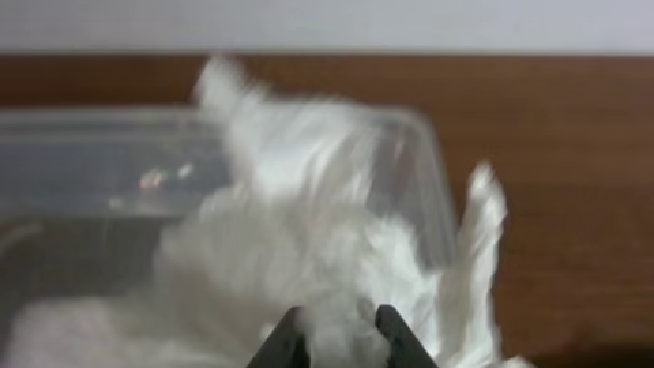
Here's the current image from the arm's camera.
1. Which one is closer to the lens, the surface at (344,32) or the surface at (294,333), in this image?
The surface at (294,333)
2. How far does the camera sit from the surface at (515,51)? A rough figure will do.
Around 42 cm
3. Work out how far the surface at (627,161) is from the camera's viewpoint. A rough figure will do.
Around 35 cm
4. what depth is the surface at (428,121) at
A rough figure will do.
Around 38 cm
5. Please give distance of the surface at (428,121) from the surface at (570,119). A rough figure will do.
Around 13 cm
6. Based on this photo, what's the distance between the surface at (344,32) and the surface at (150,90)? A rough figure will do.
Around 19 cm
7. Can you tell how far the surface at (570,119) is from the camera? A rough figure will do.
Around 38 cm
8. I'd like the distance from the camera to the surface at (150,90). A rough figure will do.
Around 42 cm
